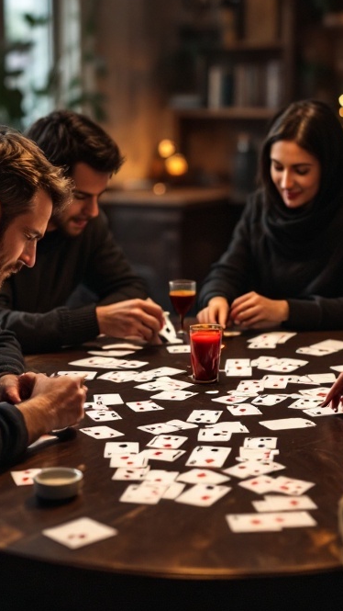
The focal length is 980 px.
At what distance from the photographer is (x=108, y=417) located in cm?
197

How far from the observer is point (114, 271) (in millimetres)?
3088

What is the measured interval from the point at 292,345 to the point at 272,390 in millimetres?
460

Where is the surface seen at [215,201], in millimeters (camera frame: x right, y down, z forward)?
(260, -606, 5703)

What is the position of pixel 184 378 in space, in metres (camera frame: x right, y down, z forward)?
(0.03, 0.17, 2.28)

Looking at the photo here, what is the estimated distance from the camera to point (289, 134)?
313 centimetres

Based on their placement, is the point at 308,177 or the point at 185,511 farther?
the point at 308,177

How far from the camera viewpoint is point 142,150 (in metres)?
6.30

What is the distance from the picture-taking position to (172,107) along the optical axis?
6330 mm

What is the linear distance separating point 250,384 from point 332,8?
4111 mm

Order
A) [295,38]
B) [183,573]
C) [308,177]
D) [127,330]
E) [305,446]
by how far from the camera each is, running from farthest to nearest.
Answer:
1. [295,38]
2. [308,177]
3. [127,330]
4. [305,446]
5. [183,573]

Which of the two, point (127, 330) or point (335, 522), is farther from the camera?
point (127, 330)

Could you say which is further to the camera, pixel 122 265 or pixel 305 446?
pixel 122 265

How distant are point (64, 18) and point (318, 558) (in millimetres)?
5088

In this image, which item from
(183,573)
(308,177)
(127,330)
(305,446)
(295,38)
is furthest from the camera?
(295,38)

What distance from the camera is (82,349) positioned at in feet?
8.54

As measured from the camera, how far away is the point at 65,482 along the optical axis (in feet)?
5.01

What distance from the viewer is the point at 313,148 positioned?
3.10 metres

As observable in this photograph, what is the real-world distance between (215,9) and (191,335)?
442 centimetres

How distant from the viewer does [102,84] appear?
19.6 ft

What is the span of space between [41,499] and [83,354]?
40.5 inches

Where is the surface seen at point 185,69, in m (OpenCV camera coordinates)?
(0.09, -1.54, 6.37)

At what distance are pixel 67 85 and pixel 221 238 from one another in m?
1.30
